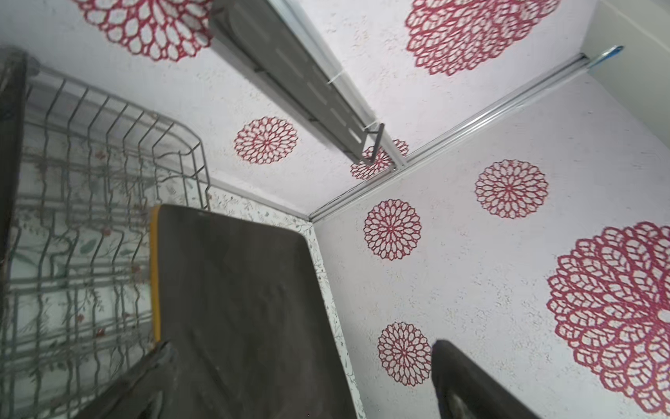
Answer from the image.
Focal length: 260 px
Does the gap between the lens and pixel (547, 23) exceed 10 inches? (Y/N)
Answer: Y
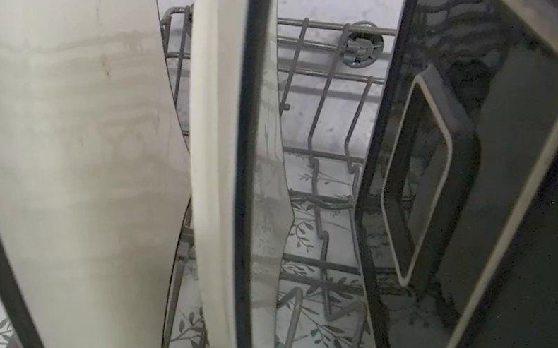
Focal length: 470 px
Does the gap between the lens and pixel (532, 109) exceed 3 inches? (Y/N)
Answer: Y
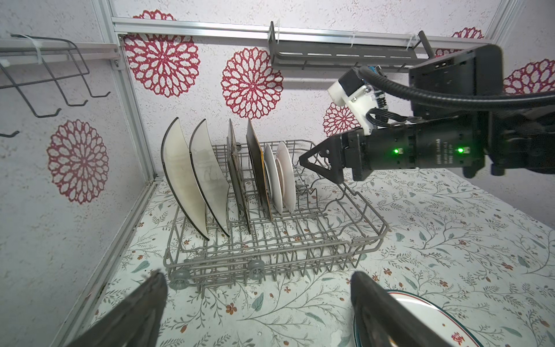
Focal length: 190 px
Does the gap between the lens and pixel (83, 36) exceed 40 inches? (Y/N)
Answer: N
